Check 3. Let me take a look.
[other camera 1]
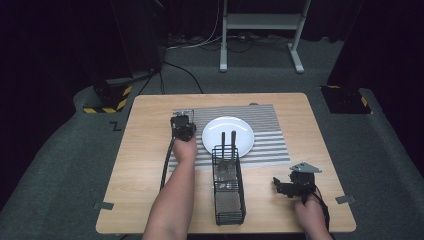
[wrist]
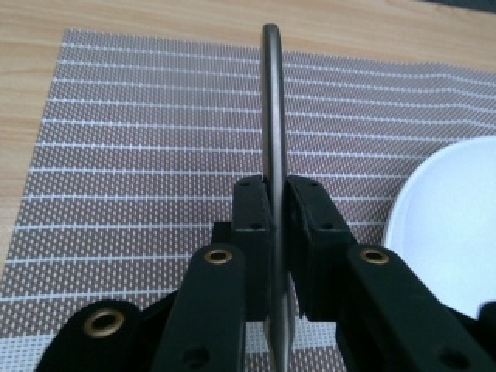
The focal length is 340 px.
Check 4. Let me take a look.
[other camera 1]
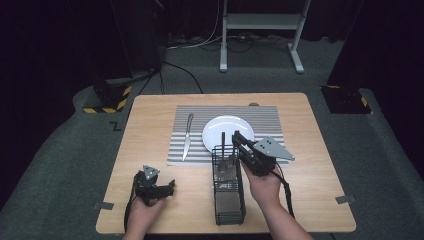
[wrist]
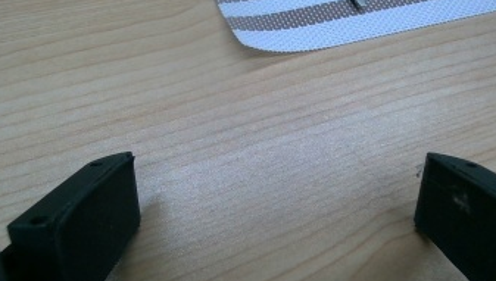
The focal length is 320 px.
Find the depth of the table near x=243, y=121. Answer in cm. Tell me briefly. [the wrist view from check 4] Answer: It's about 11.9 centimeters away.
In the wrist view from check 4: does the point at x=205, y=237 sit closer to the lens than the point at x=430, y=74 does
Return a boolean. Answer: True
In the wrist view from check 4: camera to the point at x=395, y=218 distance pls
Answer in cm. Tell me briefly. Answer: I'd estimate 10.2 centimeters.
